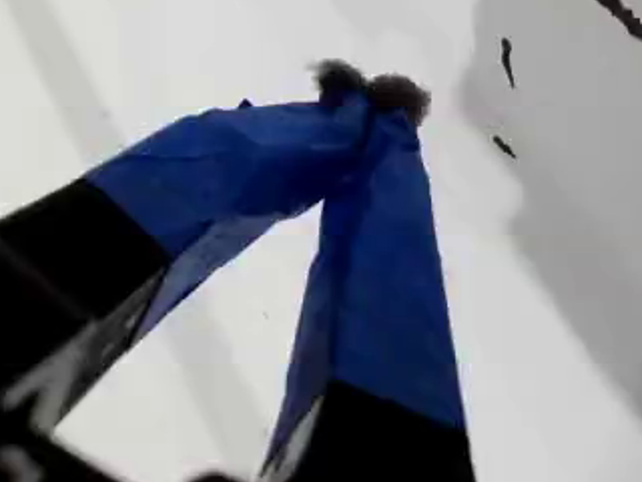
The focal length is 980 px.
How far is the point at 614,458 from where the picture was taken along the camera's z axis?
0.661 ft

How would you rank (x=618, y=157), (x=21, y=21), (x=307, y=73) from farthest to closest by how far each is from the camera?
(x=21, y=21), (x=307, y=73), (x=618, y=157)

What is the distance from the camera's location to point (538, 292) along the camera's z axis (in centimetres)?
20.6

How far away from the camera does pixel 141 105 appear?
0.312 metres

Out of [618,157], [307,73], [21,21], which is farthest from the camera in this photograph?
[21,21]

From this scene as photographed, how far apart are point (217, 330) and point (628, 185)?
0.513 feet

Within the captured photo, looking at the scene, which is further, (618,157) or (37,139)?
(37,139)

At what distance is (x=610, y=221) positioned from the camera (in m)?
0.188

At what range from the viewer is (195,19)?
27.8 centimetres

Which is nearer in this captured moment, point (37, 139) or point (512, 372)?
point (512, 372)

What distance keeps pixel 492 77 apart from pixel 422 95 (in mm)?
20

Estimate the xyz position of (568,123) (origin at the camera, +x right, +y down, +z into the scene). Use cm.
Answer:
(4.8, -2.3, 19.0)

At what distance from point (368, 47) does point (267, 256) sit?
75 millimetres

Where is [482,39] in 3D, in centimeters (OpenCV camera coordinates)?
(3.4, -4.2, 20.2)

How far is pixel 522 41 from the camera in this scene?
7.64 inches

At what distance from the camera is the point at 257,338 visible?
0.290 m

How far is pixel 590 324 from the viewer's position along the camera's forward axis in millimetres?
198

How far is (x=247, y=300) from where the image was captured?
290mm

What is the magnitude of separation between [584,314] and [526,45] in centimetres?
5.5

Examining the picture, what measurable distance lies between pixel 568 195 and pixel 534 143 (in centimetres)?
1.3

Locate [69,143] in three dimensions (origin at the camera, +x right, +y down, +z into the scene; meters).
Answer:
(-0.091, -0.035, 0.354)

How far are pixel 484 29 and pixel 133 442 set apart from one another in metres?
0.225
